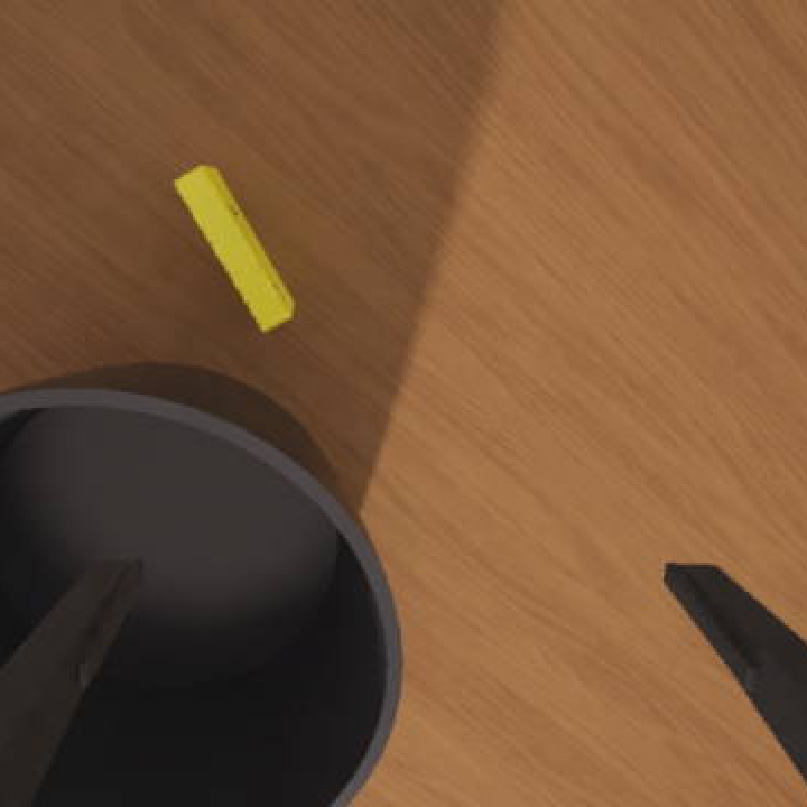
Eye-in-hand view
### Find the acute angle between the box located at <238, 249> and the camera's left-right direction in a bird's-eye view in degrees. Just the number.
62

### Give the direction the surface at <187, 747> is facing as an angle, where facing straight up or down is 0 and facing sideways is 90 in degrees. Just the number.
80

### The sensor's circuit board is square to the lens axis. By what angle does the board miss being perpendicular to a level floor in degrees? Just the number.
72

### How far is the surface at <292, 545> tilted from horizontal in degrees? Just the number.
0

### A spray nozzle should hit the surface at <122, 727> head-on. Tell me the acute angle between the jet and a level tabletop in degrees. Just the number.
11

